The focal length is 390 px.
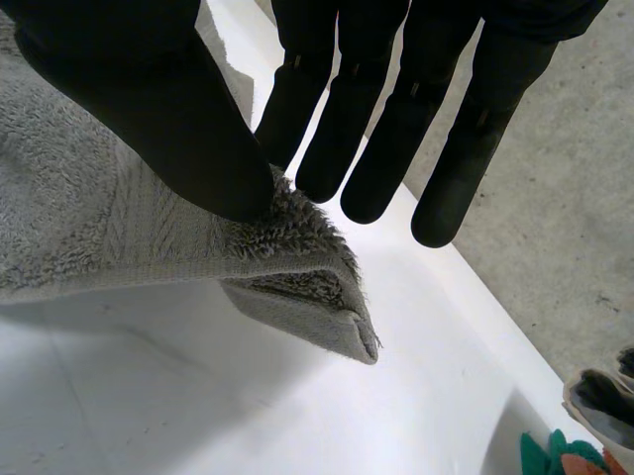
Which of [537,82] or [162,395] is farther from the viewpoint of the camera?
[537,82]

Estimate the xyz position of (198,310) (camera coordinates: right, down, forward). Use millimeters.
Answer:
(-55, 36, 187)

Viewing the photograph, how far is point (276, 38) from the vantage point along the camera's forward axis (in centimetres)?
67.8

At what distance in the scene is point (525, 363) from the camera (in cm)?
46.1

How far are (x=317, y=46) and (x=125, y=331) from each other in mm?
130

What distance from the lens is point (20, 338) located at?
13.1 cm

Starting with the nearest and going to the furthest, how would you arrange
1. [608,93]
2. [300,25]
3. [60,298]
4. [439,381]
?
1. [300,25]
2. [60,298]
3. [439,381]
4. [608,93]

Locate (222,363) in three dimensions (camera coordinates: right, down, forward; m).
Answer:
(-0.041, 0.059, 0.177)

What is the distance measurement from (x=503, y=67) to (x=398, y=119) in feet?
0.112

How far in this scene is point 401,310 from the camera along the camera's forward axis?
0.330 m

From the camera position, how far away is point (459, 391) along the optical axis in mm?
305

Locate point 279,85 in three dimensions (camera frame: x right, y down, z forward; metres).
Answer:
(-0.011, -0.049, 0.129)

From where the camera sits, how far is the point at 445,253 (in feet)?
1.737

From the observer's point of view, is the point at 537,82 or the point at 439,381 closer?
the point at 439,381

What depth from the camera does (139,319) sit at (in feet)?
0.537

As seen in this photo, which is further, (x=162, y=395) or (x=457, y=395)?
(x=457, y=395)

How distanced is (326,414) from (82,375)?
11.7cm

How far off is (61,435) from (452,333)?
0.327 meters

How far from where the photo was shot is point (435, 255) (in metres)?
0.490

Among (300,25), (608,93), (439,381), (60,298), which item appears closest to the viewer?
(300,25)

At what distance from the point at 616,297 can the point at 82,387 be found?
0.584 meters

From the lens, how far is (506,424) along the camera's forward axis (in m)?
0.324

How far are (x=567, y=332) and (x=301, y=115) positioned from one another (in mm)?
550
